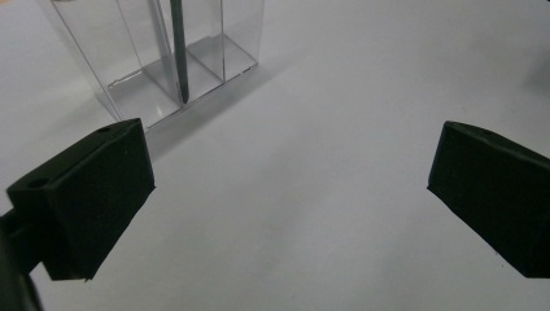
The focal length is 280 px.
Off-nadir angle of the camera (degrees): 32
